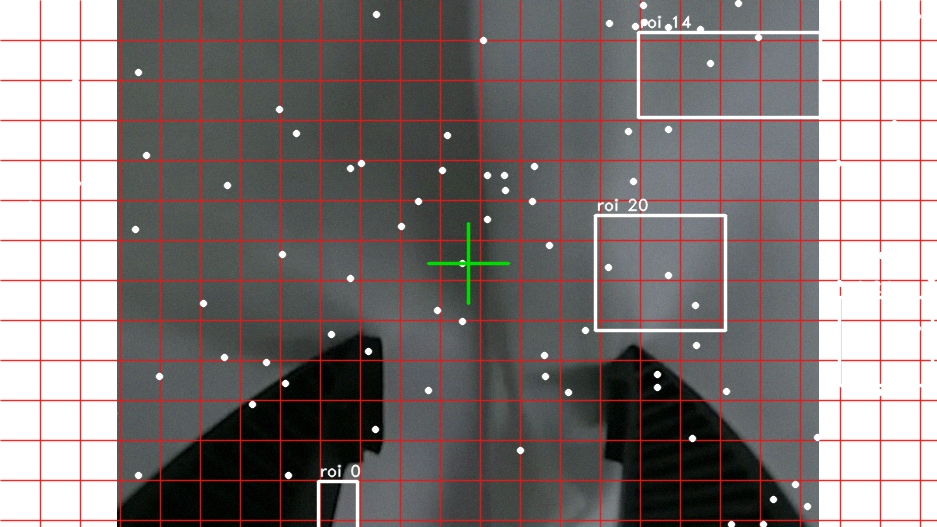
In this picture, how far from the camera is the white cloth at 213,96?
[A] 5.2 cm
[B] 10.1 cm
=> B
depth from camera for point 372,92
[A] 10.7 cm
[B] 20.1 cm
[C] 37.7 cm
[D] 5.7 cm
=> A
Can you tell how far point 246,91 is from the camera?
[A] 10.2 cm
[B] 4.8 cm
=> A
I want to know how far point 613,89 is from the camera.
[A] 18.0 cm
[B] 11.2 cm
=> B
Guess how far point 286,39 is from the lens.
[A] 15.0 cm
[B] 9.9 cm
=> B
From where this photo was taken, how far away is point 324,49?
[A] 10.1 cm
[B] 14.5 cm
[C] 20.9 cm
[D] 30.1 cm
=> A
